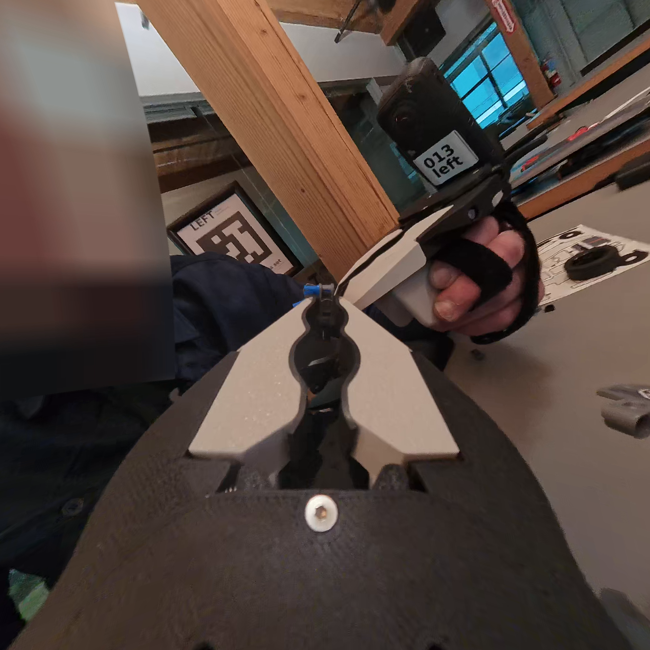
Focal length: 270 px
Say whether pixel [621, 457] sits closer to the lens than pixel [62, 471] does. Yep.
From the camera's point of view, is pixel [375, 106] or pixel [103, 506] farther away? pixel [375, 106]
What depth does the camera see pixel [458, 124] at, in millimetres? 185
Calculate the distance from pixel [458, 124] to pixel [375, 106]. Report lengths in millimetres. 4912
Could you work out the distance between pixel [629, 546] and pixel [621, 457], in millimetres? 45
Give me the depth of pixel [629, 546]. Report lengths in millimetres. 118
